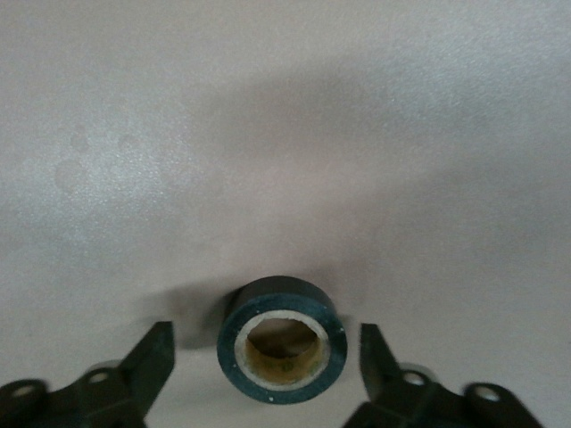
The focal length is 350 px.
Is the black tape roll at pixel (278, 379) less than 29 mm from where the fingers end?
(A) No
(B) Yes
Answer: B
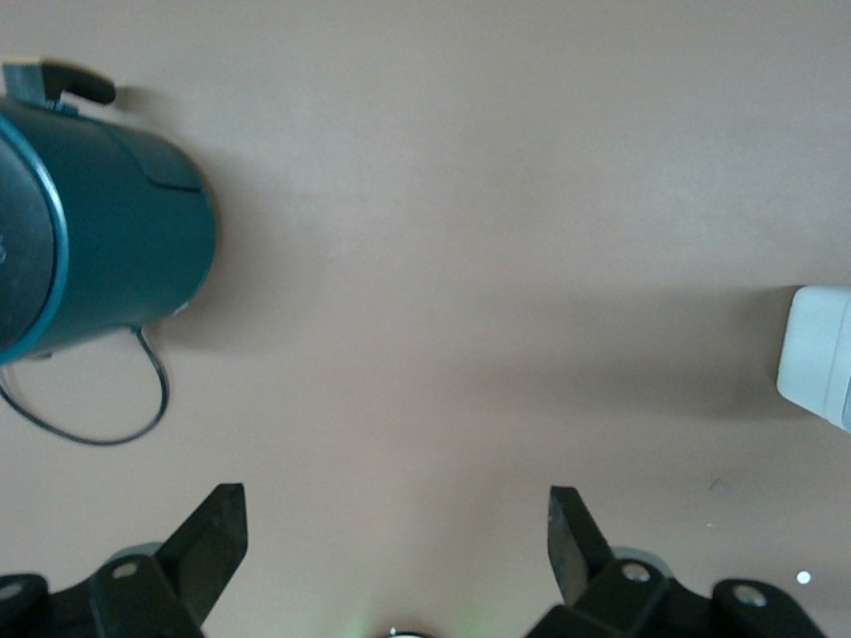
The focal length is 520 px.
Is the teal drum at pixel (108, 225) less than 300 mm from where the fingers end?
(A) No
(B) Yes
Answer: A
